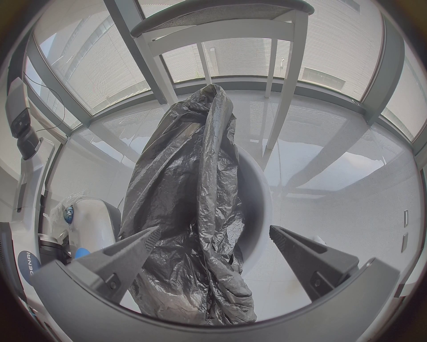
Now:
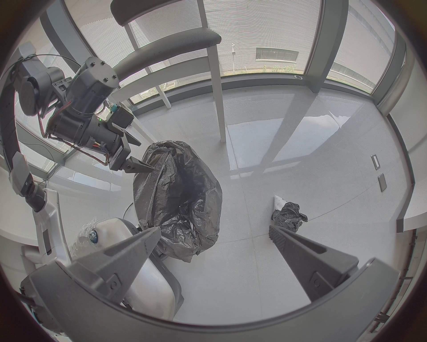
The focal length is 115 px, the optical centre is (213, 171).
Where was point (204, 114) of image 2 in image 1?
[251, 111]
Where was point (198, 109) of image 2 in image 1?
[244, 104]
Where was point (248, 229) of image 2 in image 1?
[268, 269]
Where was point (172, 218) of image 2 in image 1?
[175, 236]
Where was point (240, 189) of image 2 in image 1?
[276, 214]
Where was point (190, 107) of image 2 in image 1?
[235, 100]
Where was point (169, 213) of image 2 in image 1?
[173, 228]
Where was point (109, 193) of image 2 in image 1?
[118, 167]
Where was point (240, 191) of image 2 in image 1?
[275, 217]
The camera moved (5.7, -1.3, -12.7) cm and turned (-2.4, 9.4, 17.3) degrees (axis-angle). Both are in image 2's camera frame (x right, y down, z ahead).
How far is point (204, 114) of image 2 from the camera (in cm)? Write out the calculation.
Same point in image 1: (251, 111)
Lens distortion: too large to triangulate
Depth ≈ 65.2 cm
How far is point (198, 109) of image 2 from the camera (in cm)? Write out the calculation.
Same point in image 1: (244, 104)
Lens distortion: too large to triangulate
Depth ≈ 67.4 cm
